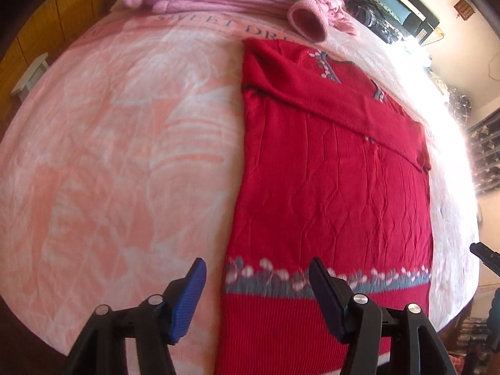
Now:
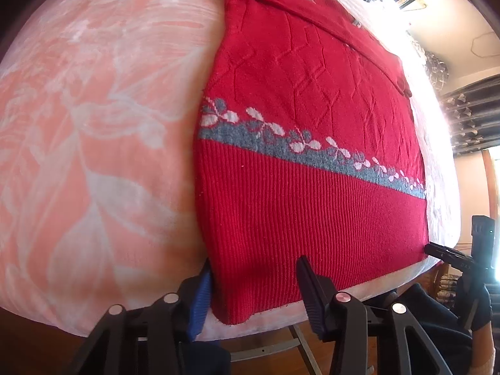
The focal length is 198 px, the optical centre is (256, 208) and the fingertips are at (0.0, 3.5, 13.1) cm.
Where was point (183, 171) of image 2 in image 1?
[213, 313]
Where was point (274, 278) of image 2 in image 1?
[268, 369]
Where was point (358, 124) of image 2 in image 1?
[362, 243]
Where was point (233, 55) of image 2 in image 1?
[251, 204]
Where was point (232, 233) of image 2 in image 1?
[243, 347]
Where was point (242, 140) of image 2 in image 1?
[255, 288]
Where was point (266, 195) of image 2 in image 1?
[270, 324]
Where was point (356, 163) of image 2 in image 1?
[352, 283]
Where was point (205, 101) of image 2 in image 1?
[228, 260]
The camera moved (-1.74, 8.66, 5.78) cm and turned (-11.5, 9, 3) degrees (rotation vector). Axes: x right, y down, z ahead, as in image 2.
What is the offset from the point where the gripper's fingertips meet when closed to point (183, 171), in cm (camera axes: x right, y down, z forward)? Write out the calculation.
Same point in image 1: (213, 313)
Lens distortion: too large to triangulate
Depth by eye ~ 11.2 cm
Right of the camera ~ -4.4 cm
Down from the camera ~ -2.2 cm
From the fingertips = (right, down, depth) - fingertips = (-4.4, -2.2, 11.2) - (0.0, 3.5, 13.1) = (-4.4, -5.7, -1.9) cm
Between the fingers? no
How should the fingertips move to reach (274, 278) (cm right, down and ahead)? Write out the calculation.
Same point in image 1: (268, 369)
Lens distortion: too large to triangulate
Depth by eye ~ 12.8 cm
Right of the camera ~ 1.2 cm
Down from the camera ~ 4.8 cm
From the fingertips = (right, down, depth) - fingertips = (1.2, 4.8, 12.8) - (0.0, 3.5, 13.1) = (1.2, 1.3, -0.3) cm
Between the fingers? maybe
